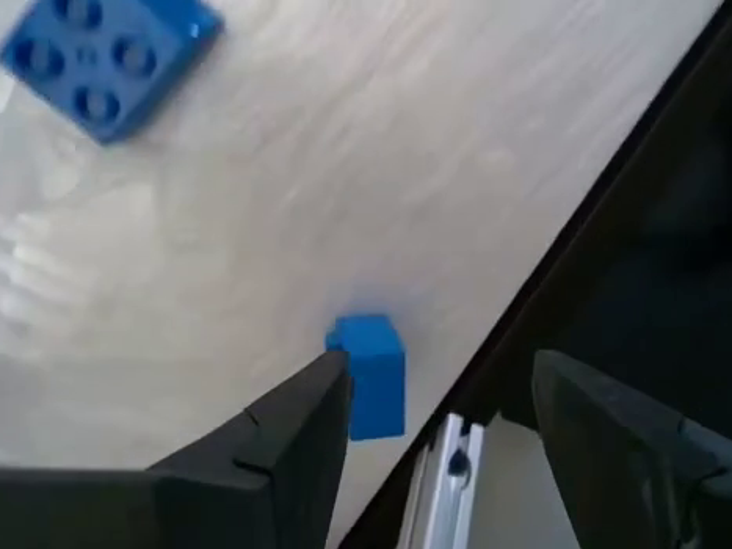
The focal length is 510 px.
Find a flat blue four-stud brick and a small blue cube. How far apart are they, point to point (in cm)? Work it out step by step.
Flat blue four-stud brick: pixel (107, 55), depth ≈ 12.4 cm
Small blue cube: pixel (369, 372), depth ≈ 15.9 cm
Offset across the image ≈ 10.5 cm
Depth offset = 15.9 − 12.4 = 3.5 cm
Total distance = √(offset across the image² + depth offset²) = √(10.5² + 3.5²) = 11.1 cm
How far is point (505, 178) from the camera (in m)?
0.182
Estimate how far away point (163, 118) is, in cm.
15.3
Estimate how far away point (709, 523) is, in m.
0.052
